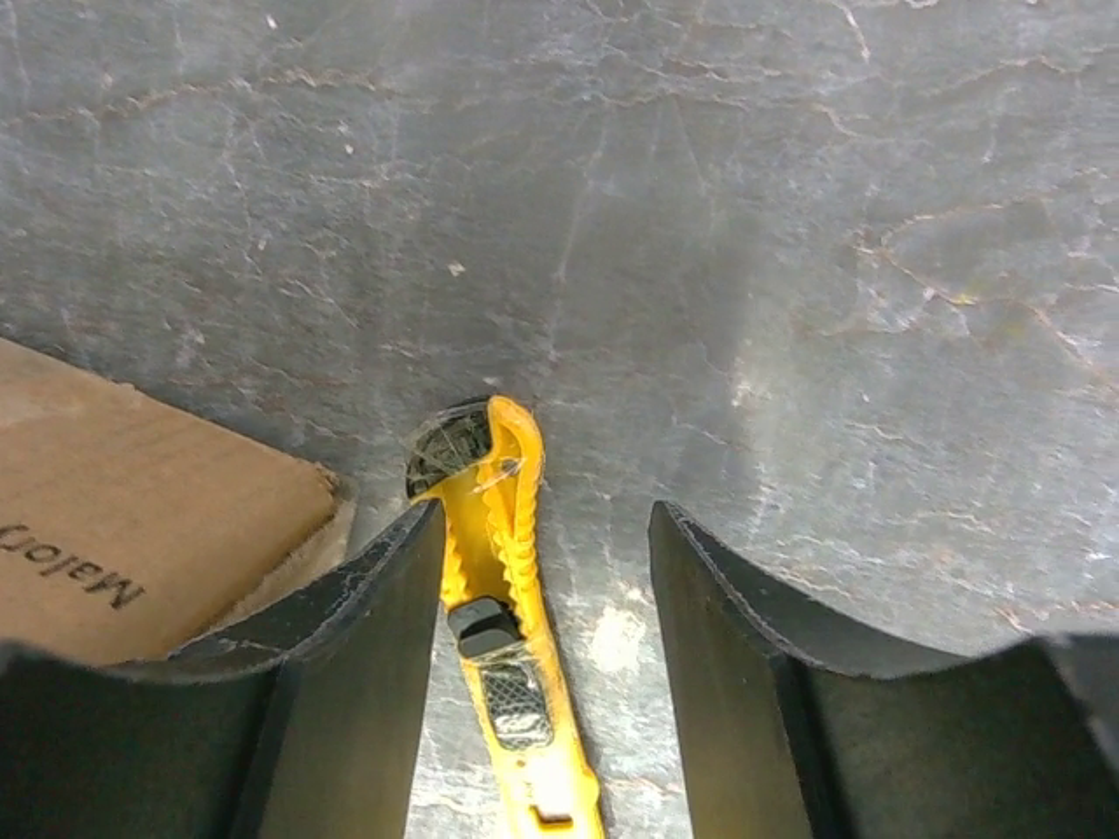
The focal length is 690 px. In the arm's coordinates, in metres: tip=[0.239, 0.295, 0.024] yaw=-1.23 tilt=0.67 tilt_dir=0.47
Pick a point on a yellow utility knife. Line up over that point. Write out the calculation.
Yellow utility knife: at (476, 462)
Going straight down, the gripper lands at: (553, 499)
Error right in the picture: about -0.016 m
Error up in the picture: about 0.011 m
Picture right, in the arm's axes = (cos(yaw), sin(yaw)) = (cos(-1.23), sin(-1.23)) = (0.334, -0.942)
Picture up, in the arm's axes = (-sin(yaw), cos(yaw)) = (0.942, 0.334)
Move = error right * picture right + error up * picture up = -0.016 * (0.334, -0.942) + 0.011 * (0.942, 0.334) = (0.005, 0.019) m
Target = tip + move = (0.239, 0.295) + (0.005, 0.019) = (0.244, 0.314) m
Length of the move = sqrt(0.005^2 + 0.019^2) = 0.01965 m
Lined up to begin with (within 0.02 m)? 0.01965 < 0.02, so yes
